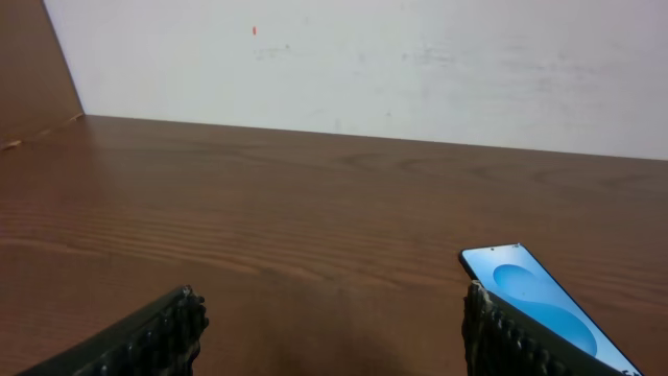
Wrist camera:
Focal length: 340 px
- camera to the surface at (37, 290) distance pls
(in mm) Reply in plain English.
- I'd estimate 293 mm.
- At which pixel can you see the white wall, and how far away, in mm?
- (366, 62), 550 mm
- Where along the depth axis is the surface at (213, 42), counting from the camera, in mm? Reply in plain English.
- 560 mm.
